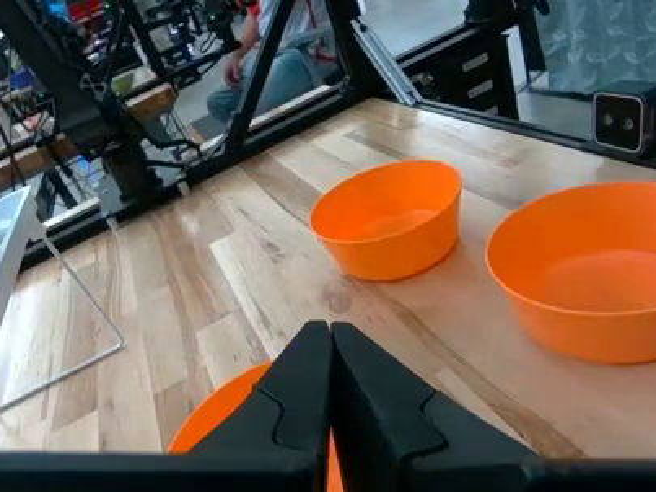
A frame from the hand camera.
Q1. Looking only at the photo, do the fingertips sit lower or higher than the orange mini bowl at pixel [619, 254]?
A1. The fingertips are lower in the photo.

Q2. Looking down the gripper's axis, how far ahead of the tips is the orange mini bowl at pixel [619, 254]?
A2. 21.2 centimeters or so.

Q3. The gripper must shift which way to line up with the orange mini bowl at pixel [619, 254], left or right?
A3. Looks like right.

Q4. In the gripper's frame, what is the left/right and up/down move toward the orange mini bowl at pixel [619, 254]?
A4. The gripper should go 19.5 centimeters right and 5.4 centimeters down.

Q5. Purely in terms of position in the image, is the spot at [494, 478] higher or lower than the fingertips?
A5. The spot at [494, 478] is lower in the image.

